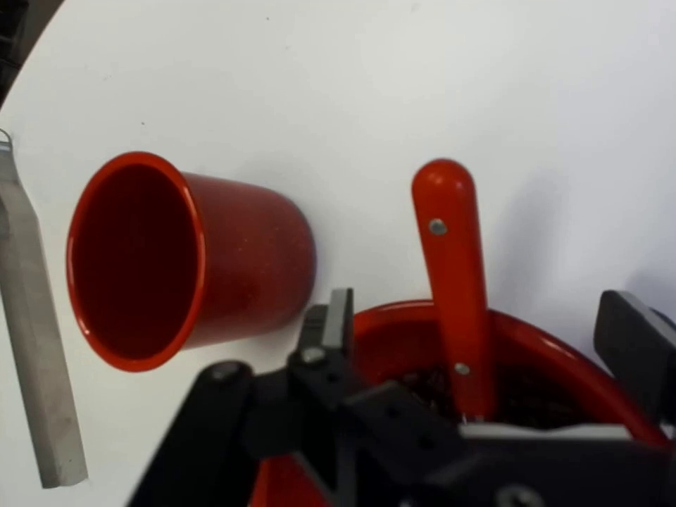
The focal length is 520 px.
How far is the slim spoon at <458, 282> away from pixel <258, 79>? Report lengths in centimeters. 19.2 centimeters
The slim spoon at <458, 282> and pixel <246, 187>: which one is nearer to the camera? the slim spoon at <458, 282>
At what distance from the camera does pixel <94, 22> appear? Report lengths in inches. 14.9 inches
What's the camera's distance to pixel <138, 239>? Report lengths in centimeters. 27.2 centimeters
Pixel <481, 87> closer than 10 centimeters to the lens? nope
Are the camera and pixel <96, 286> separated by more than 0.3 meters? nope
